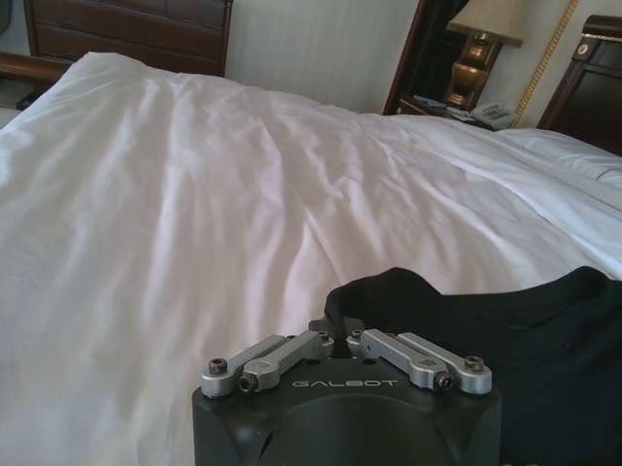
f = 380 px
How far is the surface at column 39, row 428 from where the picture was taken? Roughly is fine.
~0.25 m
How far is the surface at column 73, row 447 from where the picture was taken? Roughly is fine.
~0.25 m
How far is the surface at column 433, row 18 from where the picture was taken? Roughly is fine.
~3.10 m
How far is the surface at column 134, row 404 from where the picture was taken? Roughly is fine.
~0.29 m
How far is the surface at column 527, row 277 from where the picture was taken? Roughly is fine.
~0.62 m
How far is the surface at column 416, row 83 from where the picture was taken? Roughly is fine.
~3.35 m
